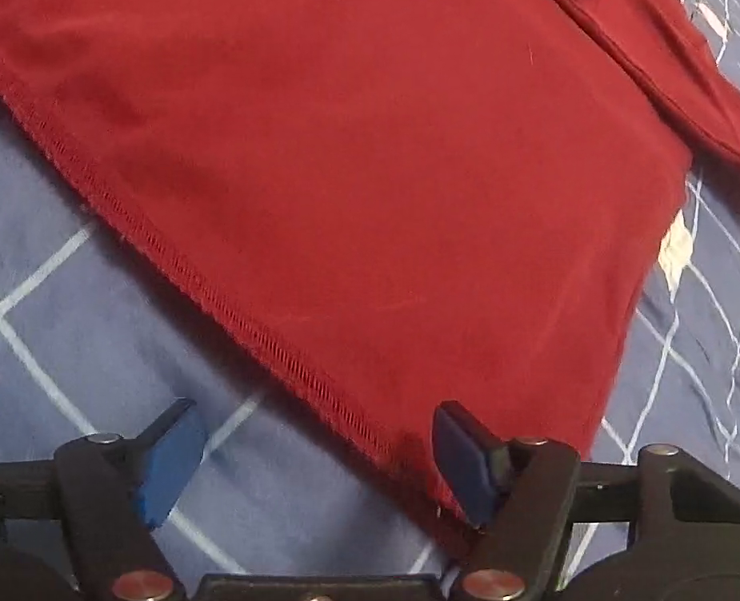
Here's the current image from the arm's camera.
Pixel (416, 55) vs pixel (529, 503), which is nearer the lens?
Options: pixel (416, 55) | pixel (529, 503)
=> pixel (529, 503)
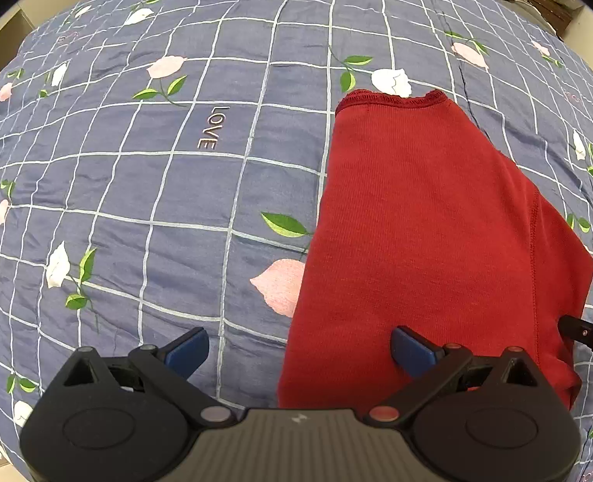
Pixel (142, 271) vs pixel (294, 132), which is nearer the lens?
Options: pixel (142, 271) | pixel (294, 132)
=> pixel (142, 271)
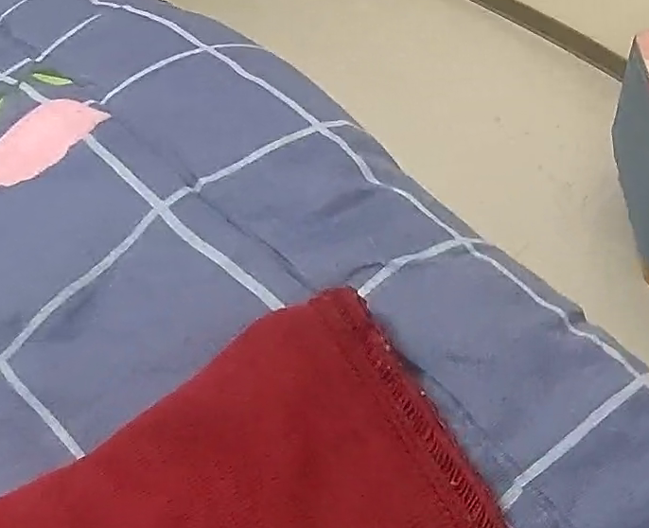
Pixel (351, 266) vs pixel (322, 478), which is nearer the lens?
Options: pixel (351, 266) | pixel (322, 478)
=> pixel (322, 478)
